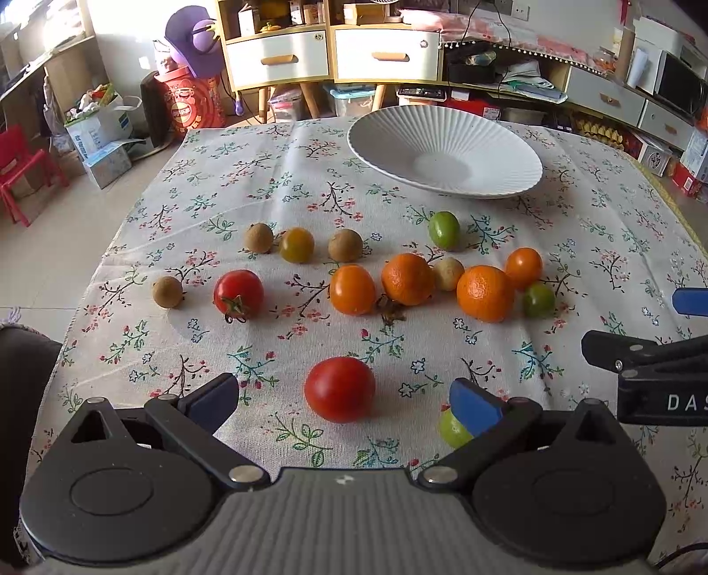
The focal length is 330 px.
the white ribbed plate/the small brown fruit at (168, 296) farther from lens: white ribbed plate
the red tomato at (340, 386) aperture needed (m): 0.039
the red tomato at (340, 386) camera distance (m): 0.169
